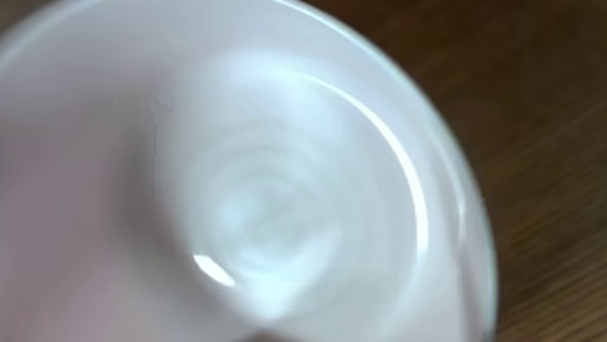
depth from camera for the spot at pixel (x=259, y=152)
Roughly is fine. 6 in.
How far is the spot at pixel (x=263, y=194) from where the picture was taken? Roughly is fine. 6 in.
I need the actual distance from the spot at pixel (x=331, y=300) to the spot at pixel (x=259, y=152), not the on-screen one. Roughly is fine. 2 in.
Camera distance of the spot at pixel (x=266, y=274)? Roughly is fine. 6 in.
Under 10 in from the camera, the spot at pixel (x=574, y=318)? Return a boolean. True
